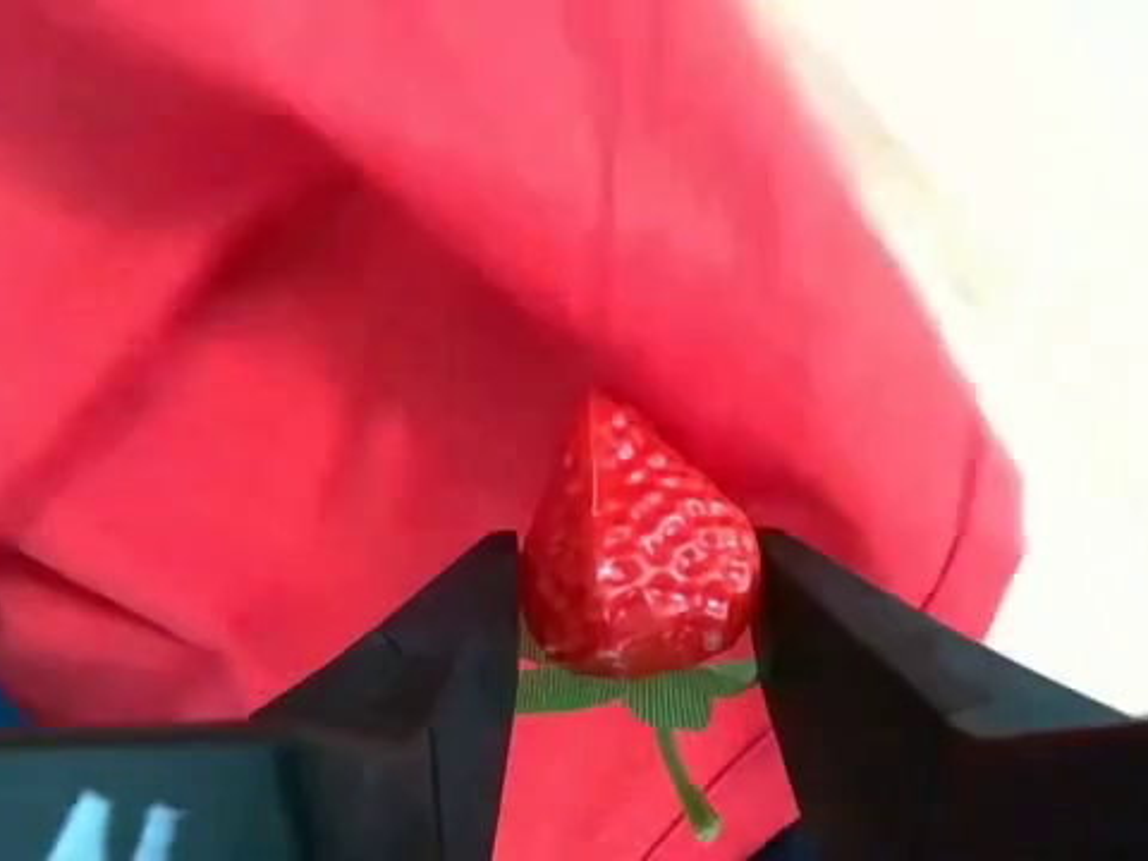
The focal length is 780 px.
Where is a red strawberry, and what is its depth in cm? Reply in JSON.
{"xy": [642, 565], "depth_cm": 8.7}
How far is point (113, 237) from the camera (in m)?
0.117
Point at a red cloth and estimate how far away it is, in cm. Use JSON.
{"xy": [237, 252], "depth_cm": 11.9}
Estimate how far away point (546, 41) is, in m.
0.085
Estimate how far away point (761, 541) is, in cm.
10.0
